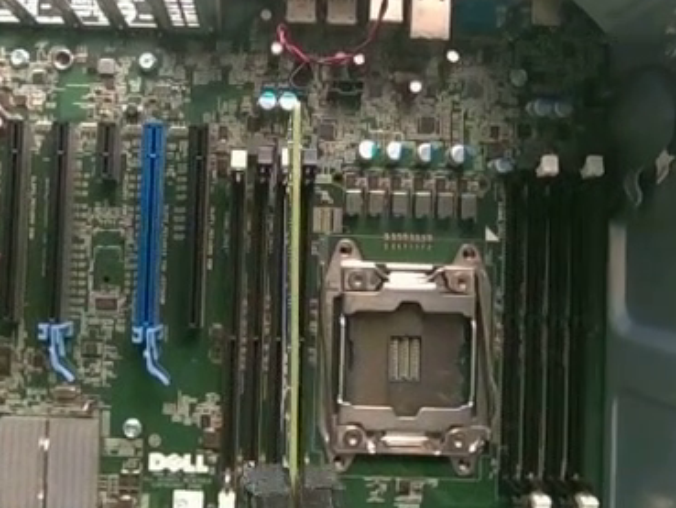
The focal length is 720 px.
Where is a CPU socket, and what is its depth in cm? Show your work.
Location: (407, 386)
Endpoints: (403, 453), (411, 264)
Size in the image = sqrt((411 - 403)**2 + (453 - 264)**2) = 189 px
Physical size ~ 8.4 cm
Depth = focal length * physical size / size in the image = 720 * 8.4 / 189 = 32.0 cm
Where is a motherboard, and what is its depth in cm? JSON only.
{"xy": [204, 259], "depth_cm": 32.4}
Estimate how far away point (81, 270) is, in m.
0.327
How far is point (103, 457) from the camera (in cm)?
32.2
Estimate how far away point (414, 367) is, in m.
0.323
